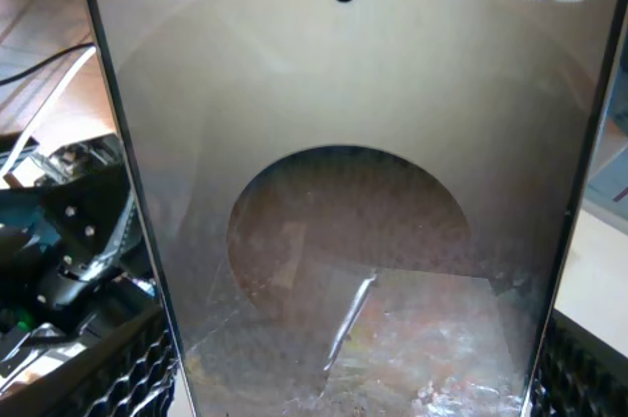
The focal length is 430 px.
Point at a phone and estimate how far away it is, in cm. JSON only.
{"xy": [358, 89], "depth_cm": 6.9}
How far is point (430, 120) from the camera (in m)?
0.07
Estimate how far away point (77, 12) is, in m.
0.45
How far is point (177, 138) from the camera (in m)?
0.07
